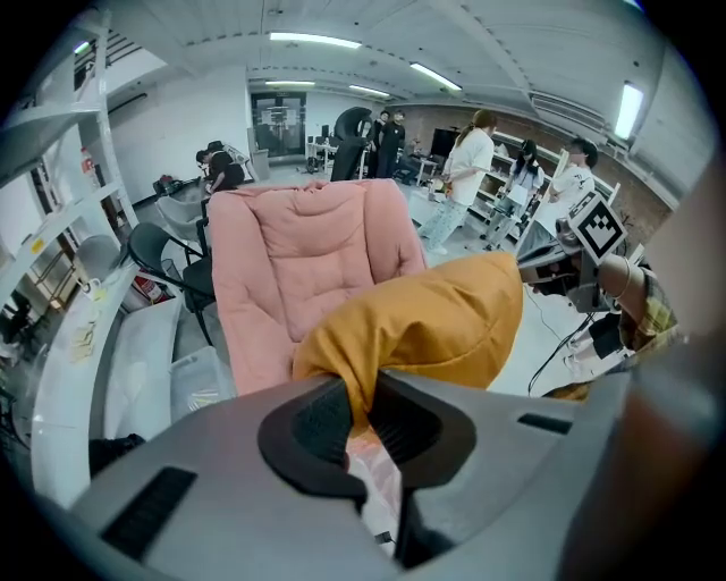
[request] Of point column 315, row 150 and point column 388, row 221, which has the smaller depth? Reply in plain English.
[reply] The closer one is point column 388, row 221.
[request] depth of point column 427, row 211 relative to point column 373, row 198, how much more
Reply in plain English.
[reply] 1.55 metres more distance.
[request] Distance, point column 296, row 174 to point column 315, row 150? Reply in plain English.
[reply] It comes to 1.02 metres.
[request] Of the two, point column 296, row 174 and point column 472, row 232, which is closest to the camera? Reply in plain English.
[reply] Point column 472, row 232 is the nearer one.
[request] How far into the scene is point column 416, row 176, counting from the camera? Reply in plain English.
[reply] Maybe 4.23 metres.
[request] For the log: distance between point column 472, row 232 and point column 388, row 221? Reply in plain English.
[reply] About 2.90 metres.
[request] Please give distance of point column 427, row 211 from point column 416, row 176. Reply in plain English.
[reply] That's roughly 3.07 metres.
